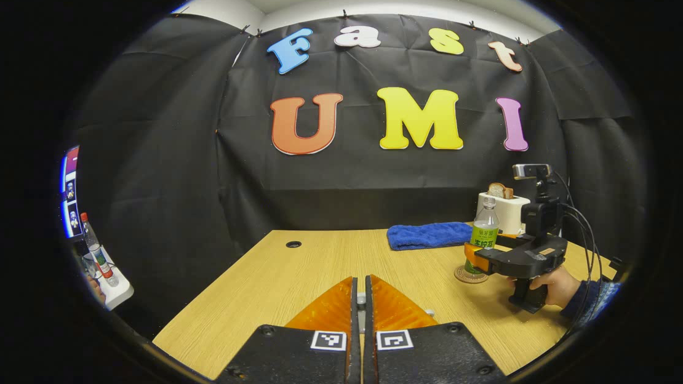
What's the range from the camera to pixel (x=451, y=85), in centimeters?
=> 63.9
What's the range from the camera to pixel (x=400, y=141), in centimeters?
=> 69.5
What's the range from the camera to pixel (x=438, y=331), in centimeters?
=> 5.5
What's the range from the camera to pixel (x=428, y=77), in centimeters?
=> 65.4
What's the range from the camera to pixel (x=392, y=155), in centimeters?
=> 70.1
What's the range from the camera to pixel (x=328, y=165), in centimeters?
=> 73.2
